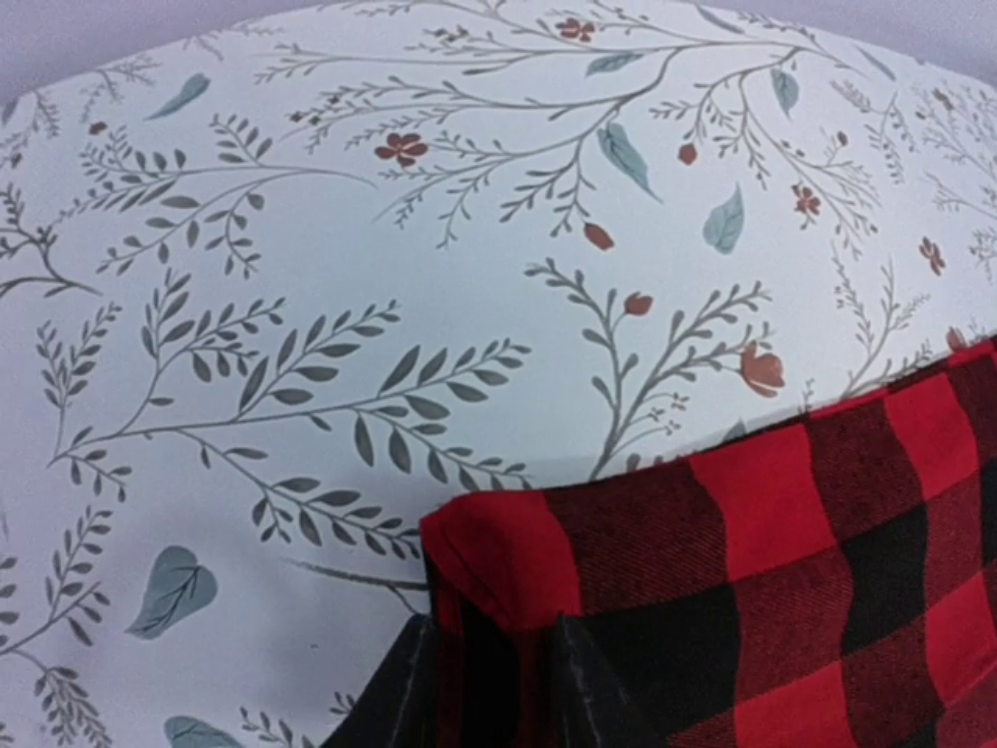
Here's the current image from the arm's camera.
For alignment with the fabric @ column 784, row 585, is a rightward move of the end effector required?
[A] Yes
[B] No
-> [A] Yes
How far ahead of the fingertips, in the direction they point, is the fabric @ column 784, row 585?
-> 1.5 cm.
